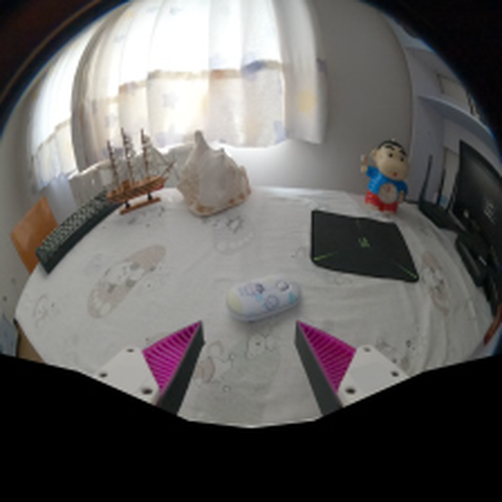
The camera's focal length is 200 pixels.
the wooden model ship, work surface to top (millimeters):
163
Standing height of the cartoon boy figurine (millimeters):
204
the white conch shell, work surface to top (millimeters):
147
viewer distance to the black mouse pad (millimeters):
373
